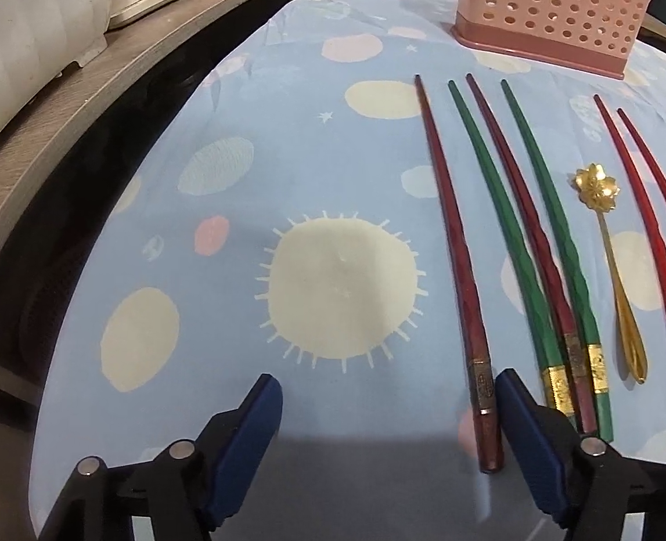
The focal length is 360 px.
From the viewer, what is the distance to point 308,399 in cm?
11.8

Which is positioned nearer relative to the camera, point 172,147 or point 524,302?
point 524,302

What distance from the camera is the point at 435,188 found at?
0.163 metres

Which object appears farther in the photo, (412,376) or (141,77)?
(141,77)

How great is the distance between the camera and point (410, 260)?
0.469 ft

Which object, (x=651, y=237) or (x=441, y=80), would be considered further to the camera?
(x=441, y=80)

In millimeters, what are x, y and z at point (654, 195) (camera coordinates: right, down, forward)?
(191, -49, 147)

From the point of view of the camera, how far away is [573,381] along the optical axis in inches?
4.09

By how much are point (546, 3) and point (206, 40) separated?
34.4cm

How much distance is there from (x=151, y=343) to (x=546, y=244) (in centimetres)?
17.8

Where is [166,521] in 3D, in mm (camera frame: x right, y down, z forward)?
(-35, 48, 52)

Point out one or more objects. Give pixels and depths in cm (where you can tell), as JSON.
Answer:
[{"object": "wooden counter", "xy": [36, 136]}, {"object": "dark red chopstick", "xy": [457, 264], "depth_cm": 13.9}, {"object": "blue spotted tablecloth", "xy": [245, 148], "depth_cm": 19.6}, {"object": "gold flower spoon", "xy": [611, 264], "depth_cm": 12.9}, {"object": "white tub", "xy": [7, 32]}]

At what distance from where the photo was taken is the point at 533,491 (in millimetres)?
68

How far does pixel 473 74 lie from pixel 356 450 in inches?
9.96

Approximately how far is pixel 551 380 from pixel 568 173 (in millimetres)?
121

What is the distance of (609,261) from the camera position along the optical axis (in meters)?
0.130

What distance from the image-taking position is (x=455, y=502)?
0.303ft

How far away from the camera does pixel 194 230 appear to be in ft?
0.547
